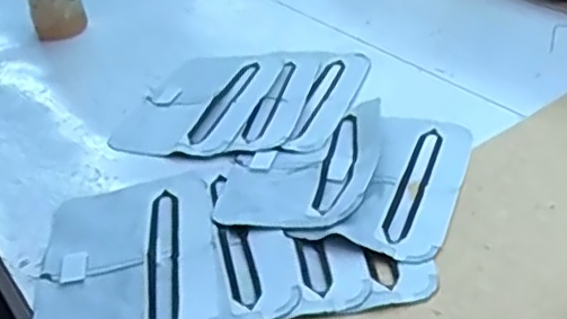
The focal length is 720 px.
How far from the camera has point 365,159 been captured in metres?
0.621

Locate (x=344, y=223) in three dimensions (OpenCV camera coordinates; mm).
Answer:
(46, 49, 543)

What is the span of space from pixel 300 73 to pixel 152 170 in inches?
8.02

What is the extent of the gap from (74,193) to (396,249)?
0.288 m

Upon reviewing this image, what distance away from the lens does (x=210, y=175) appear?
62.8 cm

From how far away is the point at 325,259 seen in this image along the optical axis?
53.0cm

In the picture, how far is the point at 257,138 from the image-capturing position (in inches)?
26.50

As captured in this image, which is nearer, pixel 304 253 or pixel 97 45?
pixel 304 253

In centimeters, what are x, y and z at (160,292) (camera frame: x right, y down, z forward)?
(-8.8, 9.5, 51.6)

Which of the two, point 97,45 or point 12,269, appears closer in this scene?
point 12,269

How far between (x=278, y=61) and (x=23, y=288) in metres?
0.373

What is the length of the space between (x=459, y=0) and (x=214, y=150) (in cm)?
40.1

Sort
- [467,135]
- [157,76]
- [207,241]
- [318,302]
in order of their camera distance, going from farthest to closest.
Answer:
[157,76] > [467,135] > [207,241] > [318,302]

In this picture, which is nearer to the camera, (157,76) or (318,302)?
(318,302)

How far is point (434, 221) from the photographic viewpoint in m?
0.556

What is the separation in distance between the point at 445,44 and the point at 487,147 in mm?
202

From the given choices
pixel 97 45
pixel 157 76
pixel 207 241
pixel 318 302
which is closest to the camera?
pixel 318 302

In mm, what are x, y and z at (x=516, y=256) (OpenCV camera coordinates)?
(171, 71, 522)

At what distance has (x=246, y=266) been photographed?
53.2 centimetres

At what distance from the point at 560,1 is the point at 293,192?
452 mm

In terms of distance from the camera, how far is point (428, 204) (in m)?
0.572

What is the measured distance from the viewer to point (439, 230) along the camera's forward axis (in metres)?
0.548

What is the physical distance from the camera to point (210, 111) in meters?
0.709
